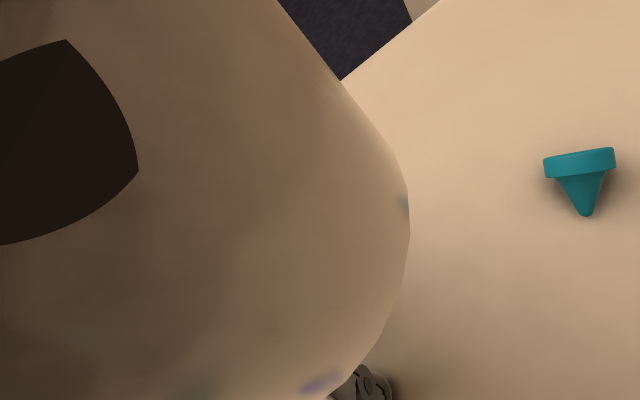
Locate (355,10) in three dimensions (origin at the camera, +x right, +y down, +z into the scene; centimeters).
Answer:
(19.1, -102.0, 173.3)

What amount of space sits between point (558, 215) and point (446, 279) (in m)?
0.06

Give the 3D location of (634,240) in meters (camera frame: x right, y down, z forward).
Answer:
(0.126, 0.016, 0.129)

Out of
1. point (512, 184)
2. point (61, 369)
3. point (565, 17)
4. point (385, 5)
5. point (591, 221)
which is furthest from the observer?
point (385, 5)

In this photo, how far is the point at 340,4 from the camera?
1849mm

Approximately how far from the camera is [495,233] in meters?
0.16

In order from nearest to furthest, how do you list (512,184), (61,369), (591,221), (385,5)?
(61,369)
(591,221)
(512,184)
(385,5)

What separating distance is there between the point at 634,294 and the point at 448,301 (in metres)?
0.07

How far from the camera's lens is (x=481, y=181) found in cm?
17.4

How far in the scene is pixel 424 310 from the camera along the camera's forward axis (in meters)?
0.16

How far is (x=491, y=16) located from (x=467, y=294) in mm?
188

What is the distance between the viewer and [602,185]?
0.14 meters

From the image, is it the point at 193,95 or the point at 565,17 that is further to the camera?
the point at 565,17

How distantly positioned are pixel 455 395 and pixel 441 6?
0.864 ft

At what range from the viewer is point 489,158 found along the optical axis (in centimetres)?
17.7

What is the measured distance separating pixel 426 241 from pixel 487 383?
0.228ft

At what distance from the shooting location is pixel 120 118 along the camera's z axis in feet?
0.06

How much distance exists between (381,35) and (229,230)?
1707 millimetres

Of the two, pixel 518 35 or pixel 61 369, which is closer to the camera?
pixel 61 369

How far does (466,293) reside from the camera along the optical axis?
0.15 m

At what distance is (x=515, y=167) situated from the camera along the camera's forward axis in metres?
0.17

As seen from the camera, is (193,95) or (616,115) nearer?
(193,95)

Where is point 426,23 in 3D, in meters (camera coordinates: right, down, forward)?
(0.083, -0.138, 0.252)
